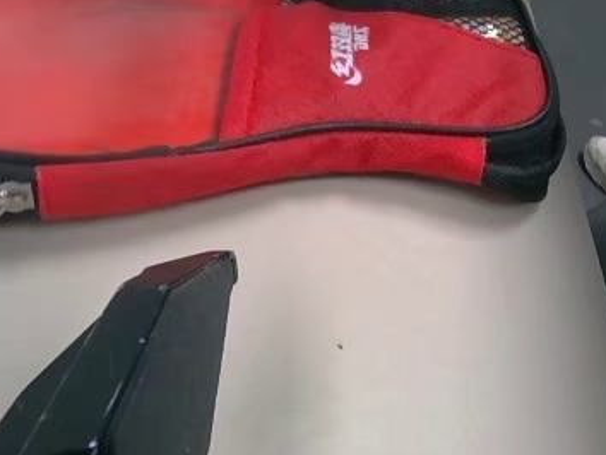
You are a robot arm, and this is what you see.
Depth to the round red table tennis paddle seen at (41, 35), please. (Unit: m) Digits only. 0.252
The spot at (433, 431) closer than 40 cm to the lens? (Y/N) Y.
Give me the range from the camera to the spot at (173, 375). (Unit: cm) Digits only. 7.7
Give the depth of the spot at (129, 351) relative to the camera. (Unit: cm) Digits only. 7.0
